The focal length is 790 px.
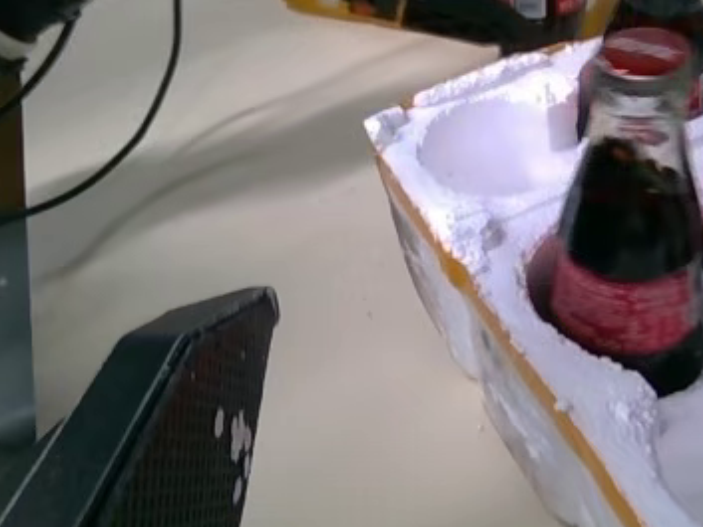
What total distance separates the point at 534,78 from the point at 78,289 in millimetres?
269

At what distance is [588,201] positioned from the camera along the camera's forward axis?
0.775 feet

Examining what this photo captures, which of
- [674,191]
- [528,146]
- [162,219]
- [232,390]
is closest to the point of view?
[232,390]

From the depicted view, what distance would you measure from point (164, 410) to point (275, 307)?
0.039m

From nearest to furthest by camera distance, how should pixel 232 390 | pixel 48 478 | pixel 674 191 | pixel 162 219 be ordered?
1. pixel 48 478
2. pixel 232 390
3. pixel 674 191
4. pixel 162 219

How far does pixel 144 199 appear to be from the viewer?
49.1cm

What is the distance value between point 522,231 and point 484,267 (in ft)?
0.084

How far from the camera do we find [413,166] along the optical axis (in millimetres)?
326

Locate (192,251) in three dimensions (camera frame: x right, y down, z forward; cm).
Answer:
(-8.8, -0.7, 45.3)

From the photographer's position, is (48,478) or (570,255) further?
(570,255)

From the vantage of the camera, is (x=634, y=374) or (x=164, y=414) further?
(x=634, y=374)

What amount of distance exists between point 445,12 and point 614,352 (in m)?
0.225

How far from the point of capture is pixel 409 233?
1.108ft

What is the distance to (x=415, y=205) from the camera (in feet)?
1.021

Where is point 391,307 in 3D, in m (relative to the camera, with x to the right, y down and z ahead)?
(0.021, 0.022, 0.400)

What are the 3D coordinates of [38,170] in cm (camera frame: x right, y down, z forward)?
(-19.9, -6.0, 52.6)

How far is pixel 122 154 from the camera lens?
51.4 centimetres

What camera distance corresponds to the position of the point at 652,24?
0.310 meters

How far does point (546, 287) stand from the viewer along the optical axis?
0.902 feet

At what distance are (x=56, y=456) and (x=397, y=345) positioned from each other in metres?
0.321

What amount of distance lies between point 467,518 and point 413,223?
0.122 meters

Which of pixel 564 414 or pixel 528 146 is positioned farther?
pixel 528 146

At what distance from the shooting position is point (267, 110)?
0.535 m
